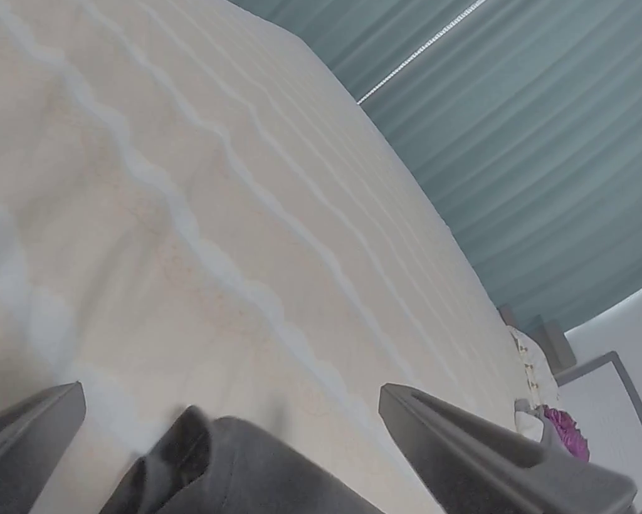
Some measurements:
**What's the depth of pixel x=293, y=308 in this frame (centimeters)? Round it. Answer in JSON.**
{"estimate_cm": 17}

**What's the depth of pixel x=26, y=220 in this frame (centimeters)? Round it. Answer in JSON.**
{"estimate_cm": 7}

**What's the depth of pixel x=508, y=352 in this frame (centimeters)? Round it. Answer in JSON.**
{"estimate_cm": 100}

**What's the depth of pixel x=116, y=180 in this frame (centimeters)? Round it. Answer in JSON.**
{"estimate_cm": 11}

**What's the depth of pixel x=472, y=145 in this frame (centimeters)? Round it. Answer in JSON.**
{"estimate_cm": 141}

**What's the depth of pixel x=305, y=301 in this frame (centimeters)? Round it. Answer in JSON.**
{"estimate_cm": 18}

